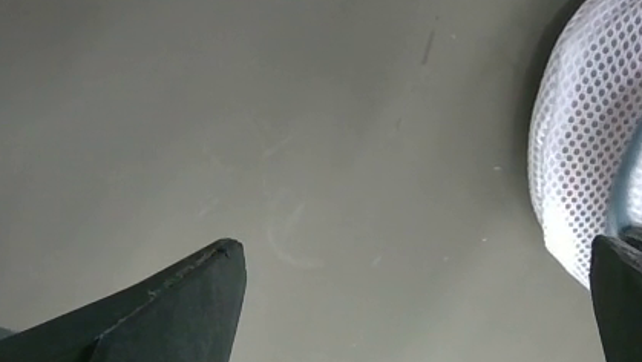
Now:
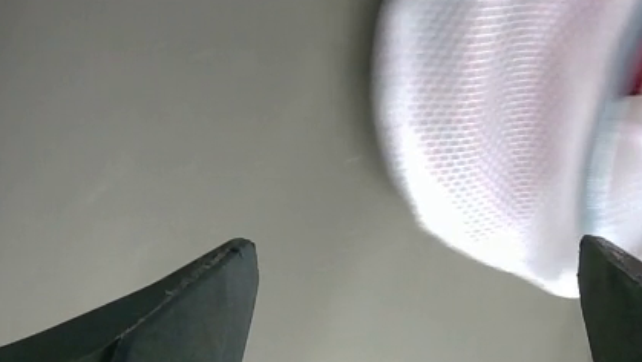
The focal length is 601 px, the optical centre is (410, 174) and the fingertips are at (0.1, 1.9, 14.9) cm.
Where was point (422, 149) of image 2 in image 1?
[558, 175]
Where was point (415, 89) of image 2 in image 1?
[565, 117]
